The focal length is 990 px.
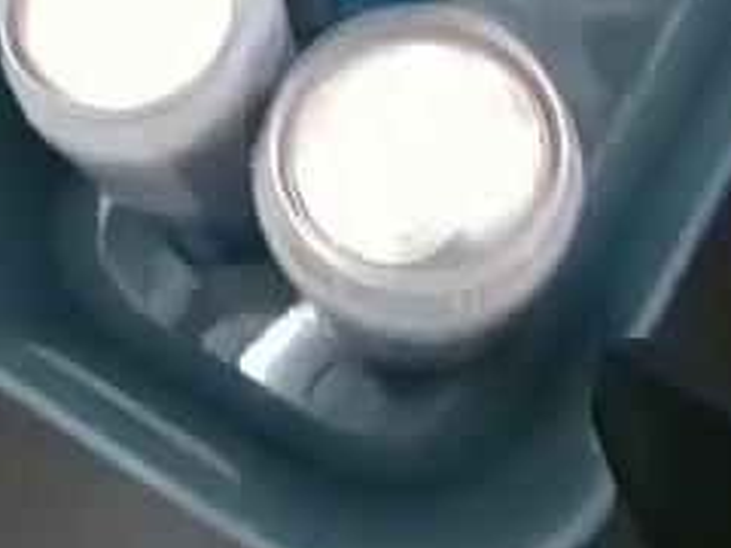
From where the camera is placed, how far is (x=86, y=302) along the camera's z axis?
0.310 metres

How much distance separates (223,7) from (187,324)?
134 millimetres

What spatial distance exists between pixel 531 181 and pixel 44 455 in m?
0.193

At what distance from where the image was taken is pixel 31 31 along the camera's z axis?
20.0 centimetres

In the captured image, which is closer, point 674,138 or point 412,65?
point 412,65

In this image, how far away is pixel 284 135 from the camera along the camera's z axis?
0.635 feet

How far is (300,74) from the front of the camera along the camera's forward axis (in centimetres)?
19.6

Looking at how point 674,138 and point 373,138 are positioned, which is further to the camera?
point 674,138

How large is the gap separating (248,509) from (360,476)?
0.104 m

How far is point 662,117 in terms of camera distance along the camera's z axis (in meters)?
0.317

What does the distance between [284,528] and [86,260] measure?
149mm

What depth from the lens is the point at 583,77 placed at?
0.321 m

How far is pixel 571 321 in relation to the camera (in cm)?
30.1

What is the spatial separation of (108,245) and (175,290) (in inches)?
1.10

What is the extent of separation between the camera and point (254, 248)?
29.9cm

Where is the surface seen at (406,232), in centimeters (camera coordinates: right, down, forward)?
(0.7, -0.8, 19.0)

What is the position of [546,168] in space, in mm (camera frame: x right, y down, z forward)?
(32, -20, 193)

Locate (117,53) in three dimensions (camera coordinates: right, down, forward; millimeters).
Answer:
(-52, -46, 198)

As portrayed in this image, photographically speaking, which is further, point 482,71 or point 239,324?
point 239,324

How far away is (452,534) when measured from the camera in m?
0.223
